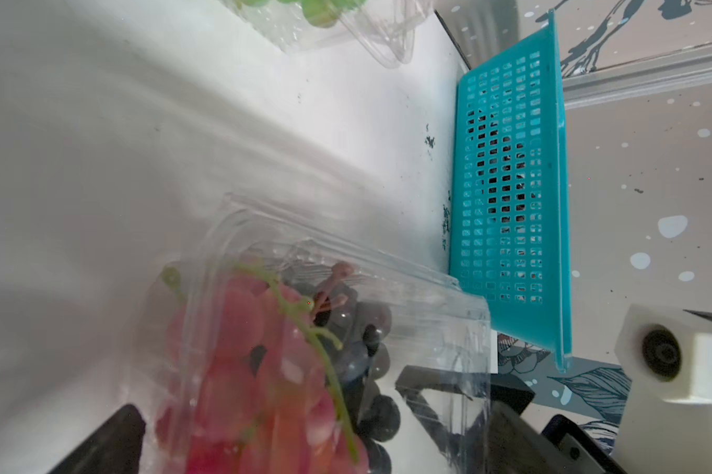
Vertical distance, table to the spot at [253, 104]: 0.0 centimetres
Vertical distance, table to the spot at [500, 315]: 5.9 centimetres
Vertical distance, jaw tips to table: 6.2 centimetres
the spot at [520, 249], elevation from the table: 7.5 centimetres
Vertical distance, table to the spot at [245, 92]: 0.0 centimetres
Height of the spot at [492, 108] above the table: 4.4 centimetres
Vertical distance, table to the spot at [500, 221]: 5.7 centimetres
